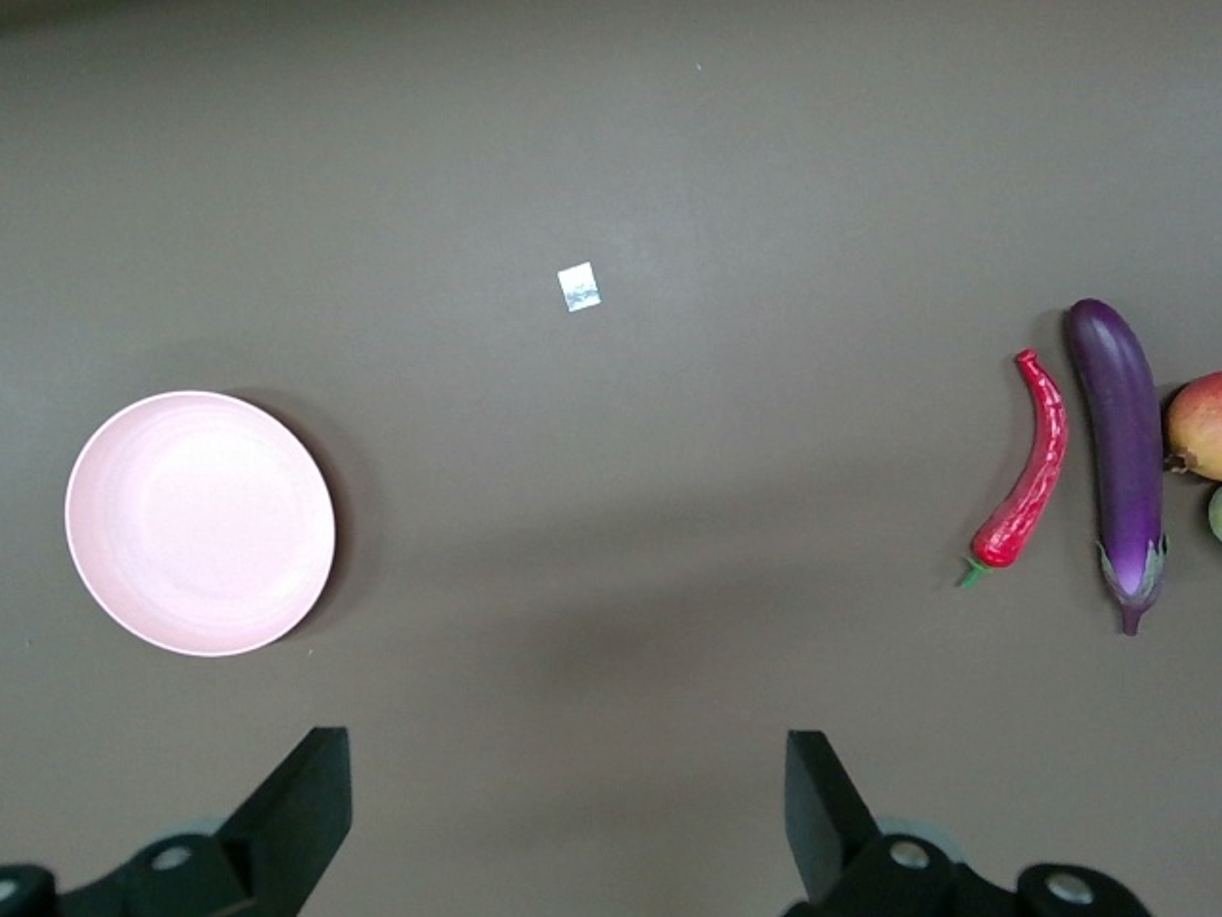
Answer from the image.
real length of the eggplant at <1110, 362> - 221 mm
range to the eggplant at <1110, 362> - 506 mm
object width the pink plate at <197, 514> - 200 mm
